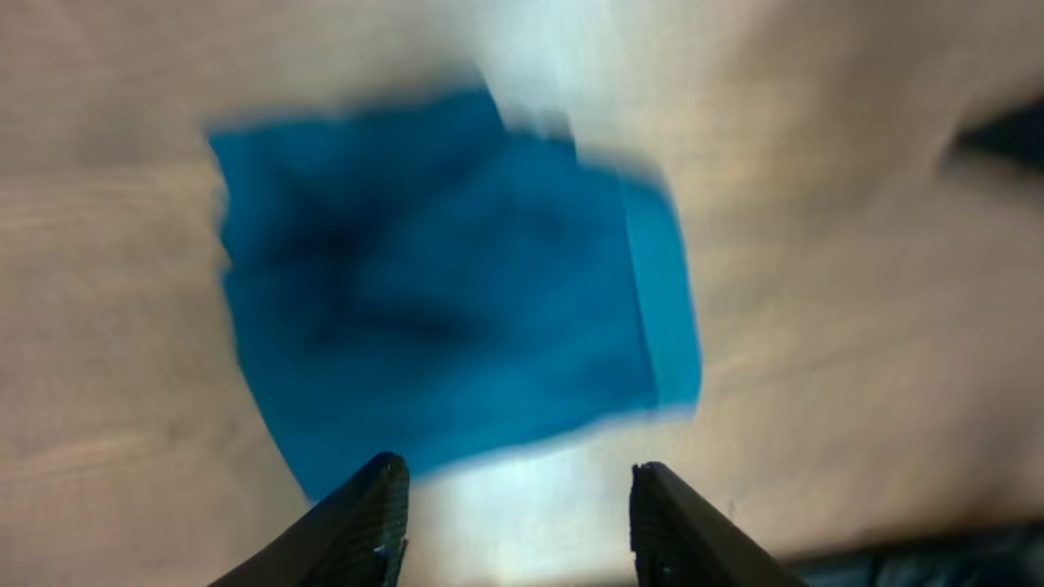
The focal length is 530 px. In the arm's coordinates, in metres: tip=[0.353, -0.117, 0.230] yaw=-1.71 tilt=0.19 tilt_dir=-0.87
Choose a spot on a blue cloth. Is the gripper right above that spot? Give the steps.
Blue cloth: at (459, 286)
Where the gripper would land: (473, 227)
Error right in the image ~ -0.009 m
Error up in the image ~ -0.036 m
Image right, in the arm's axes = (cos(yaw), sin(yaw)) = (cos(-1.71), sin(-1.71)) = (-0.139, -0.990)
Image up, in the arm's axes = (-sin(yaw), cos(yaw)) = (0.990, -0.139)
Move = error right * image right + error up * image up = -0.009 * (-0.139, -0.990) + (-0.036) * (0.990, -0.139) = (-0.034, 0.014) m
New position = tip + move = (0.353, -0.117) + (-0.034, 0.014) = (0.319, -0.103) m
Length of the move = sqrt((-0.034)**2 + 0.014**2) = 0.037 m
Lined up (within 0.02 m)? 0.037 >= 0.02, so no
